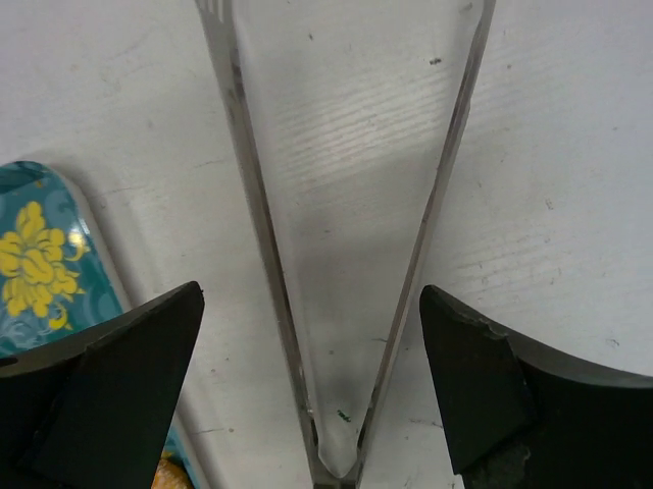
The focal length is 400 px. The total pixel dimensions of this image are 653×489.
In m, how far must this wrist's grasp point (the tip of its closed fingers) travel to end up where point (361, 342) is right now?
0.05

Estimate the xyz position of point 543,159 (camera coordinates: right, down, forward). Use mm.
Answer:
(87, -37, 159)

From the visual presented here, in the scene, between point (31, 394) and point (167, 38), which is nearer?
point (31, 394)

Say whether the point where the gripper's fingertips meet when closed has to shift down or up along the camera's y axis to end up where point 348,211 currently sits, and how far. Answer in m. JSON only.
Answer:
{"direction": "up", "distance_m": 0.034}

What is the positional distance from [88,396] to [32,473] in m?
0.01

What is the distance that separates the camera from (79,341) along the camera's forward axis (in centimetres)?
9.0

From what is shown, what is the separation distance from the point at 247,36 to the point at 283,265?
10.0 centimetres

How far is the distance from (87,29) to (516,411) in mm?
219

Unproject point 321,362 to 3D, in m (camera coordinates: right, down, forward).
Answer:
(-0.002, 0.054, 0.193)

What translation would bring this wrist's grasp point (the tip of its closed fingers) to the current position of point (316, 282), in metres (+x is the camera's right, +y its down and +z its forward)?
(0.002, -0.002, 0.036)

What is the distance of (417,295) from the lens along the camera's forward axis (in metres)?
0.18

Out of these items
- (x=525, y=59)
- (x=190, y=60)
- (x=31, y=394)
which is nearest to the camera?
(x=31, y=394)

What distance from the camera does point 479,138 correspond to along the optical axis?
161 mm

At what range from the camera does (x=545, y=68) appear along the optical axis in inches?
5.99

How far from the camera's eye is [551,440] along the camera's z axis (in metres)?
0.07

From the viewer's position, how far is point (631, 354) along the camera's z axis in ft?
0.55

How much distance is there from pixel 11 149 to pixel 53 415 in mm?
183

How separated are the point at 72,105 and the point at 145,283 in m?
0.09

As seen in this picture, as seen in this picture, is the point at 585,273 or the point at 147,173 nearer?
the point at 585,273

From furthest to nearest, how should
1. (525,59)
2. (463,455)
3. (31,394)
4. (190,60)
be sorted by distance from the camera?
(190,60)
(525,59)
(463,455)
(31,394)

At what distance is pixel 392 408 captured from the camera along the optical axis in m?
0.19

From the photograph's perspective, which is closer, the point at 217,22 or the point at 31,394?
the point at 31,394

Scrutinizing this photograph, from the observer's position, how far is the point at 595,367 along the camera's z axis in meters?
0.08

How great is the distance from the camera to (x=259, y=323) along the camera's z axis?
0.637ft

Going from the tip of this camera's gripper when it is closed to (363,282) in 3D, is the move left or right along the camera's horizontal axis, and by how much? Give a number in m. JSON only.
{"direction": "right", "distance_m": 0.023}

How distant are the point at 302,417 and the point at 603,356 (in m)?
0.14

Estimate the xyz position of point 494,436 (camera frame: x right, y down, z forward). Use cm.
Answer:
(3.7, 4.1, 8.7)
